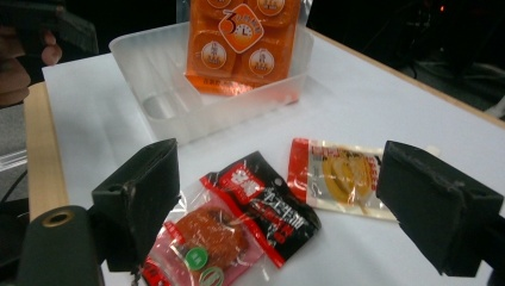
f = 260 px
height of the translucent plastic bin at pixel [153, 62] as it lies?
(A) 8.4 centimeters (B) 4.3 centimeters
A
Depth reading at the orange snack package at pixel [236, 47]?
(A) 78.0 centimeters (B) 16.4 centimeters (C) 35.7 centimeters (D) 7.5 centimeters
C
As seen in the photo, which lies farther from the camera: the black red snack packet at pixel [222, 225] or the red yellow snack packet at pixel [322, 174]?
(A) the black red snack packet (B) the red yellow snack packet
B
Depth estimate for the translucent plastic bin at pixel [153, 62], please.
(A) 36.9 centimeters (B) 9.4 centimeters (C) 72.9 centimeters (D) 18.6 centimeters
A
